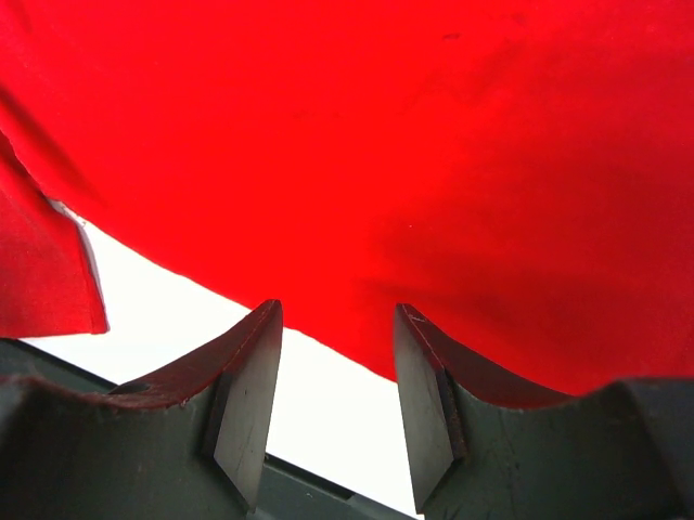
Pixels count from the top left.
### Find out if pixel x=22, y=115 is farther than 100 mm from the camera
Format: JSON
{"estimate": true}

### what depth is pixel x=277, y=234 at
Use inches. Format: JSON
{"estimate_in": 8.4}

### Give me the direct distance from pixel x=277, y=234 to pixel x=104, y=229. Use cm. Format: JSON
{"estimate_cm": 12.0}

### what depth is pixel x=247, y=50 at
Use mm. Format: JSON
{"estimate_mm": 190}

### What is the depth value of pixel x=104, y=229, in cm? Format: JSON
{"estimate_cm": 25.6}

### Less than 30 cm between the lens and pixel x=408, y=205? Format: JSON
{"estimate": true}

